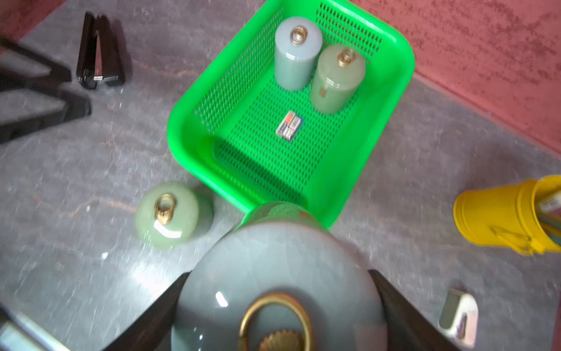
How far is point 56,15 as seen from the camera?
41.5 centimetres

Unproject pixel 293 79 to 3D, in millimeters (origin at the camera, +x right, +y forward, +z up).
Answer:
(32, 369, 163)

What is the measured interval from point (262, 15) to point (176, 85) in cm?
20.6

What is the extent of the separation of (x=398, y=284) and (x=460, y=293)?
9.1cm

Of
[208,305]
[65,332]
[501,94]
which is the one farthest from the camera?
[501,94]

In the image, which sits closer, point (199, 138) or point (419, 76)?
point (199, 138)

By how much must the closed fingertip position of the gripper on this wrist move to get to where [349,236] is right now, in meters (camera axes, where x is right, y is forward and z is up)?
(0.128, 0.253, -0.055)

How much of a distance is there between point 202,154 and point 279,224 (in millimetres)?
287

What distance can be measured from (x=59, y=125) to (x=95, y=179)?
0.251m

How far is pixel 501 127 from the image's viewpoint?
422 mm

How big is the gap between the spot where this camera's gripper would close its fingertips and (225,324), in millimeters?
35

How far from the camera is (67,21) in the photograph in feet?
1.354

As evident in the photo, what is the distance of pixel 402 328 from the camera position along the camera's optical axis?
61 millimetres

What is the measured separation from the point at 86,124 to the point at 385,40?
0.561 m

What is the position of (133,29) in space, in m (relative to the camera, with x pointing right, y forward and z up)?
(-0.306, 0.419, 0.283)

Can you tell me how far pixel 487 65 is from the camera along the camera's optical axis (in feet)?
1.265

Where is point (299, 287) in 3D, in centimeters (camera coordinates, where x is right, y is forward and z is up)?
(0.8, 6.6, -3.6)

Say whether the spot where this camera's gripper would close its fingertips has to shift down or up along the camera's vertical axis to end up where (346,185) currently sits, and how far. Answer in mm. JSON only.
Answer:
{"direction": "up", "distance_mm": 35}

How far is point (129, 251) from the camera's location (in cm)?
31.9

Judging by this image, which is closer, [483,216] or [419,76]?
[483,216]

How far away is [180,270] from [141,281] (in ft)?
0.194

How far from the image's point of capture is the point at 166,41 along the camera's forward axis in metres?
0.417

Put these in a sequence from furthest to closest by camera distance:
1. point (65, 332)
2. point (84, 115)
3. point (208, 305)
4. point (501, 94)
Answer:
point (501, 94) → point (65, 332) → point (84, 115) → point (208, 305)

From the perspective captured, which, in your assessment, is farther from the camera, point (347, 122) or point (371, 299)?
point (347, 122)

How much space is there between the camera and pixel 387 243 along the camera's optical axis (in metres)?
0.349

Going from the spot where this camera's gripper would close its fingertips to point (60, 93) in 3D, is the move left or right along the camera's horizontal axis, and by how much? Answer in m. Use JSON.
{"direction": "left", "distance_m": 0.155}

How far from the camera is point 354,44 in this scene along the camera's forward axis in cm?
37.7
